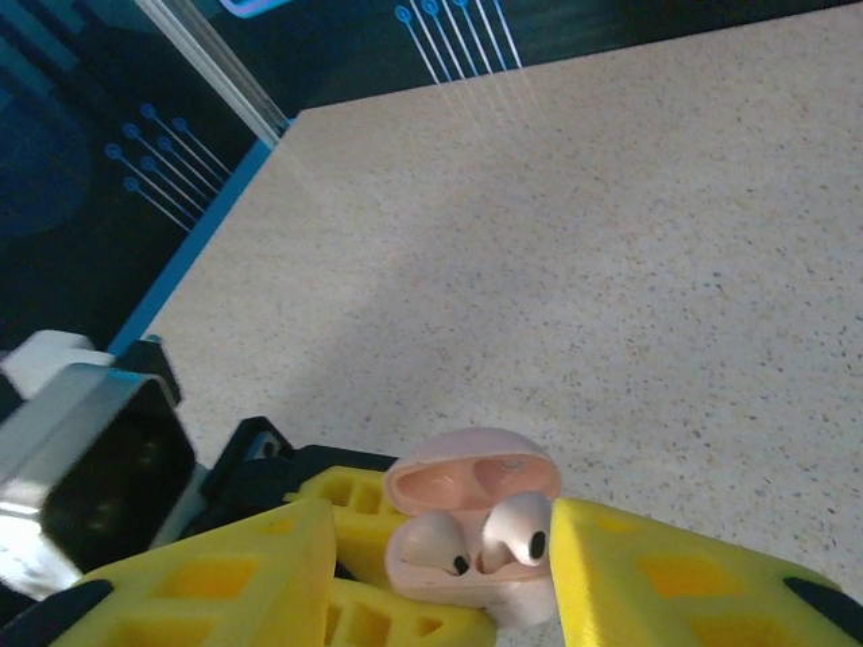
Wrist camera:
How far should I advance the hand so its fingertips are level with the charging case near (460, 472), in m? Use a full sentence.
In the pointing direction, the distance still to close between the jaws and the charging case near (460, 472) is 0.037 m.
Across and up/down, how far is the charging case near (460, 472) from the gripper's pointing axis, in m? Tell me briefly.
Go 0.005 m right and 0.021 m down.
